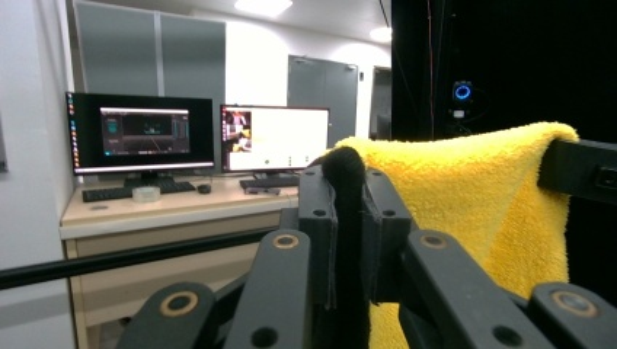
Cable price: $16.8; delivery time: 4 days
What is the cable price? The cable price is $16.8.
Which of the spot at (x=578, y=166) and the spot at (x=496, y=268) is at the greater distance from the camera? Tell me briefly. Probably the spot at (x=496, y=268).
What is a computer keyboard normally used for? It is used for typing text and commands into a computer.
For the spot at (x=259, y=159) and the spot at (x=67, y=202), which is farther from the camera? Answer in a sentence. The more distant is the spot at (x=259, y=159).
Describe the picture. A dark gripper is in front of a yellow towel, with two computer monitors on a desk in the background.
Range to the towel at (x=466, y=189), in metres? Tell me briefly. Looks like 0.14 m.
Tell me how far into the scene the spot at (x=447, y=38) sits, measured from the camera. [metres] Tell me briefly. Approximately 1.32 m.
